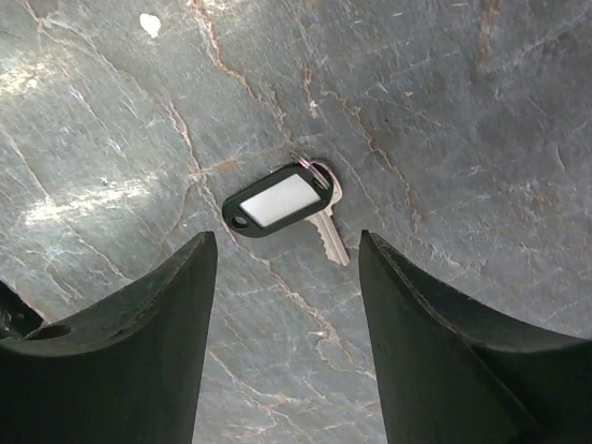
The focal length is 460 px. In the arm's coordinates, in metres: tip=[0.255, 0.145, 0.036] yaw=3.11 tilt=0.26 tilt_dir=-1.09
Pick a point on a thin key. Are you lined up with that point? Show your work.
Thin key: pixel (322, 219)
Going straight down, the gripper lands at: (295, 198)
Error right in the image ≈ 0.010 m
Error up in the image ≈ -0.012 m
Image right, in the arm's axes = (cos(yaw), sin(yaw)) = (cos(3.11), sin(3.11)) = (-1.000, 0.032)
Image up, in the arm's axes = (-sin(yaw), cos(yaw)) = (-0.032, -1.000)
Move = error right × image right + error up × image up = 0.010 × (-1.000, 0.032) + (-0.012) × (-0.032, -1.000) = (-0.010, 0.012) m
Goal = tip + move = (0.255, 0.145) + (-0.010, 0.012) = (0.245, 0.157) m
Distance to move = √((-0.010)² + 0.012²) = 0.016 m
Lined up (within 0.02 m)? 0.016 < 0.02, so yes
